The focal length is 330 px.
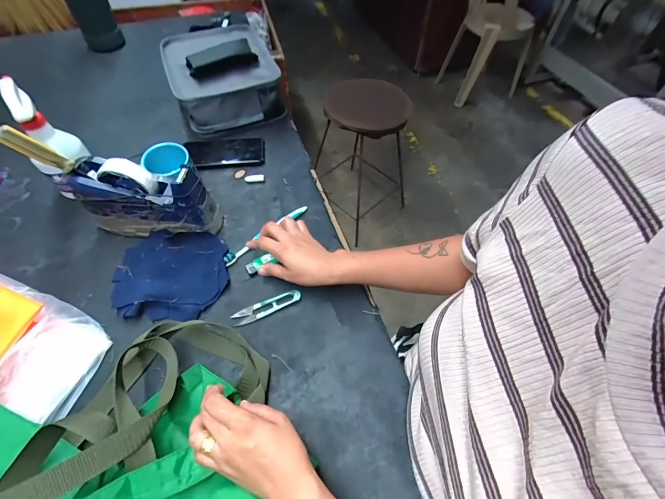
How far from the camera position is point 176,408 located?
0.396 m

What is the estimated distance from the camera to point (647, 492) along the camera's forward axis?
0.144 meters

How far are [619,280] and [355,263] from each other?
12.20 inches

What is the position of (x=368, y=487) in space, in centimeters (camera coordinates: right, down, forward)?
(4.0, 26.4, 37.0)

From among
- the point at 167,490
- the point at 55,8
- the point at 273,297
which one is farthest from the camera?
the point at 55,8

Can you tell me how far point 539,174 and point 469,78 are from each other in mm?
2080

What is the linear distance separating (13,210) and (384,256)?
2.130 ft

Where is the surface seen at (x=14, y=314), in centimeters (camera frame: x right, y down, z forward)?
(-41.0, 8.4, 43.0)

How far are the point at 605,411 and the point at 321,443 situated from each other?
0.314 meters

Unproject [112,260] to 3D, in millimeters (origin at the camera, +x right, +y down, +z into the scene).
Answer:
(-360, 18, 544)

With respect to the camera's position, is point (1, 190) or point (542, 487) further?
point (1, 190)

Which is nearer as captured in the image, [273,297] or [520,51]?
[273,297]

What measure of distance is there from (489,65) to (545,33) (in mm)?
455

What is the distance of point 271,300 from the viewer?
49.6 cm

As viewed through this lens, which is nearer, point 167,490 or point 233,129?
point 167,490

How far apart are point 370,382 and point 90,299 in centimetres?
43.4

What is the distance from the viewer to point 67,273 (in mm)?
532

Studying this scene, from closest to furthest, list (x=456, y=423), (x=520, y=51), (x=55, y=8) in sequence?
(x=456, y=423) → (x=55, y=8) → (x=520, y=51)

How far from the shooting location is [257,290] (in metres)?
0.513

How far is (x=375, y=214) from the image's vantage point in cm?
159.0

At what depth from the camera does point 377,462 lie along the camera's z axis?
0.385 meters

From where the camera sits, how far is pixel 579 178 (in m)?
0.206

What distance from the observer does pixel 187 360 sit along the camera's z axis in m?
0.453
